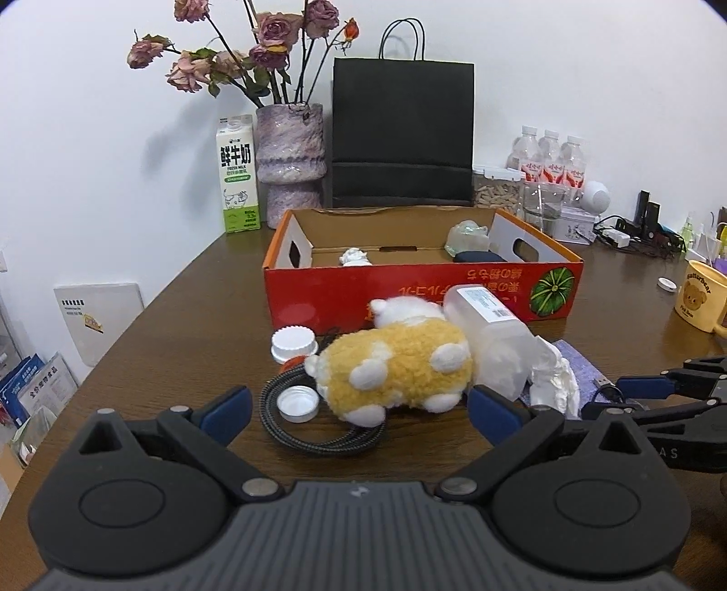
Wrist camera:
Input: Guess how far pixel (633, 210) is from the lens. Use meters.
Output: 0.682 meters.
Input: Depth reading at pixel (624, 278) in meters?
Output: 0.451 meters.
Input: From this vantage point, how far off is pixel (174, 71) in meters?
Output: 0.373 meters.
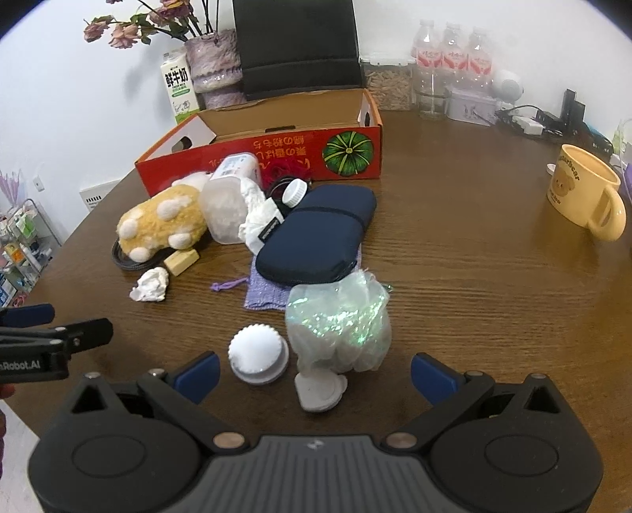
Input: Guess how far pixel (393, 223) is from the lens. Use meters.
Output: 0.281 meters.
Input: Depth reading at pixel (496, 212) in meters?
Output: 0.281 meters.
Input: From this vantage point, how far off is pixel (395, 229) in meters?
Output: 0.276 meters.
